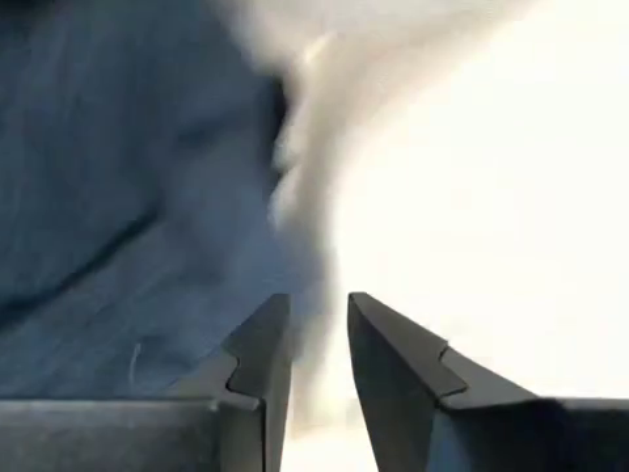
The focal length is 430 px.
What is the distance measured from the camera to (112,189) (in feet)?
0.686

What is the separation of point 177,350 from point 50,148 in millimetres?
124

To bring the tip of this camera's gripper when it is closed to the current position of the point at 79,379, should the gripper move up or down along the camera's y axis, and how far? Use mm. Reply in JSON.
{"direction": "down", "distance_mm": 55}

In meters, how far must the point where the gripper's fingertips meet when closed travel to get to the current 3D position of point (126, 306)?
0.153

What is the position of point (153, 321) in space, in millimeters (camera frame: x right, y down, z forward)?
(-89, 48, 229)

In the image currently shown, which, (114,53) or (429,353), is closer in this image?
(429,353)

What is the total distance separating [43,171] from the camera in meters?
0.194

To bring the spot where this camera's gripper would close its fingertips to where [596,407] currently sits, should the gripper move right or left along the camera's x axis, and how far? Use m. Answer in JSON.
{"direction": "right", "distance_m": 0.021}

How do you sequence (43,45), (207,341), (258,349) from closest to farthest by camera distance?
1. (258,349)
2. (43,45)
3. (207,341)

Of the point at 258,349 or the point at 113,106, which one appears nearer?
the point at 258,349

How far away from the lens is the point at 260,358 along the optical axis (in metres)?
0.069

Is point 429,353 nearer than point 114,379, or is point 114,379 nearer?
point 429,353

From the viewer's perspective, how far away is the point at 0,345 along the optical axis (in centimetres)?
19.5

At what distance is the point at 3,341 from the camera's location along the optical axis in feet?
0.640

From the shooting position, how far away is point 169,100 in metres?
0.203

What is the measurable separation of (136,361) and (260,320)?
17.2cm

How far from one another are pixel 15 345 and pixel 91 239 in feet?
0.208

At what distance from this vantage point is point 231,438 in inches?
1.44

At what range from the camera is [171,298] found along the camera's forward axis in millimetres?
232

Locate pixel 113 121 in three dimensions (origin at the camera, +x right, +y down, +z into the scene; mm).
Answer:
(-97, -55, 198)

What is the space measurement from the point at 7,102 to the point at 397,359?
200 millimetres

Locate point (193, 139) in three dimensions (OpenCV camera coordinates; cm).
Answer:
(-6.3, -5.0, 21.6)

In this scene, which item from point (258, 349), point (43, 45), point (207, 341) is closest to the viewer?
point (258, 349)

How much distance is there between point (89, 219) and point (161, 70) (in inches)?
3.24

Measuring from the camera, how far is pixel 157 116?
204mm

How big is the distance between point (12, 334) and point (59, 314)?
0.023 m

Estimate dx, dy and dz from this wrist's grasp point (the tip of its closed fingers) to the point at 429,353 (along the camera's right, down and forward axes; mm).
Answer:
(17, 0, -37)
